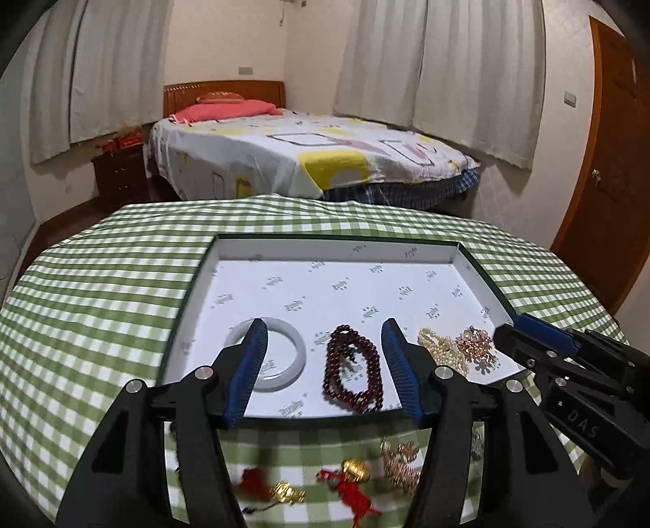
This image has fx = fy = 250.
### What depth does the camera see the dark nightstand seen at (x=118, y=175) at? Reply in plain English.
Roughly 134.8 cm from the viewpoint.

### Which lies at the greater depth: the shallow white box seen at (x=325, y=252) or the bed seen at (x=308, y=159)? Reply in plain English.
The bed sits farther back.

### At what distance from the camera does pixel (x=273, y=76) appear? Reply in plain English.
Roughly 222.0 cm from the viewpoint.

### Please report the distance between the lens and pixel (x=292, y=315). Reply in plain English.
23.5 cm or so.

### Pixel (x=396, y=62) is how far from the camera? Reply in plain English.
About 134.5 cm from the camera.

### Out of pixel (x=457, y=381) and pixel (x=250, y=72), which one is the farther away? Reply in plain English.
Probably pixel (x=250, y=72).

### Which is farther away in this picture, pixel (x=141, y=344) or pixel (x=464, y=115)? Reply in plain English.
I think pixel (x=464, y=115).

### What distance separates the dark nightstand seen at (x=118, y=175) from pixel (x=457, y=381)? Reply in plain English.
I get 220.5 cm.

